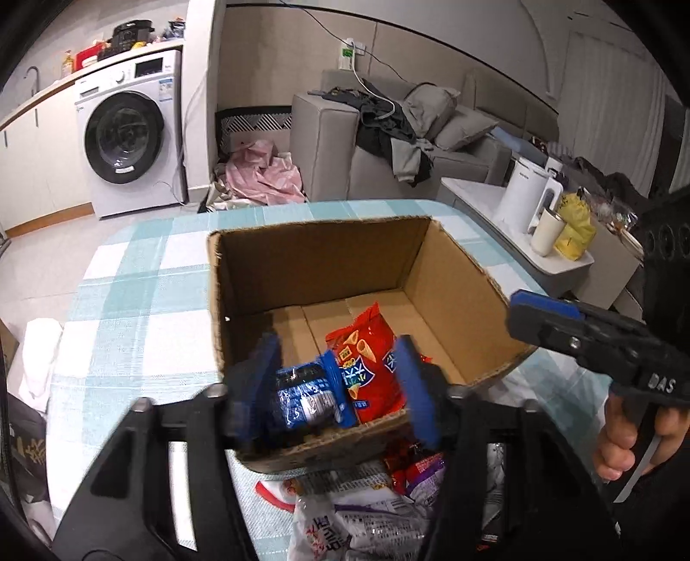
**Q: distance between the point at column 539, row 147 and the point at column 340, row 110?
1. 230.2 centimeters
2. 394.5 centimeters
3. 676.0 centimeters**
1

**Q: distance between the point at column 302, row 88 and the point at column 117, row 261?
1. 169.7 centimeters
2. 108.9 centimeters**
1

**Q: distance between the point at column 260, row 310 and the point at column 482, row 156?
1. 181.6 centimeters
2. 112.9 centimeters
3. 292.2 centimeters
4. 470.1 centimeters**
1

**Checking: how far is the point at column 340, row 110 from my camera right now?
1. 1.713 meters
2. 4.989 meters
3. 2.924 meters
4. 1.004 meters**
4

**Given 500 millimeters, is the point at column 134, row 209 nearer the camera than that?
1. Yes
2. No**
2

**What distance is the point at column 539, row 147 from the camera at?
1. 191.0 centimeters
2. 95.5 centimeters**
1

